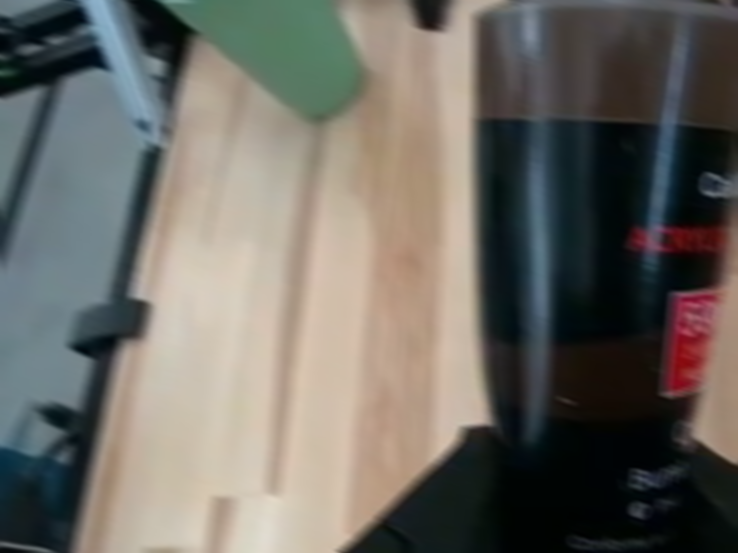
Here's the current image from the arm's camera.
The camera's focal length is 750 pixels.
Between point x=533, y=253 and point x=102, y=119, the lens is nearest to point x=533, y=253.
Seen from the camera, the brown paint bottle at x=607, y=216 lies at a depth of seven centimetres.
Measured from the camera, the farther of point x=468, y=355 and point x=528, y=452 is point x=468, y=355.
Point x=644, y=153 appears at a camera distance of seven centimetres.
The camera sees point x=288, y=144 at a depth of fifty-four centimetres.
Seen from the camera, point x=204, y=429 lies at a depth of forty-six centimetres.
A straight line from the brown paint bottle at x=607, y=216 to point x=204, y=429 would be forty-two centimetres long.
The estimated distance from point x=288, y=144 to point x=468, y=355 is twenty-two centimetres.
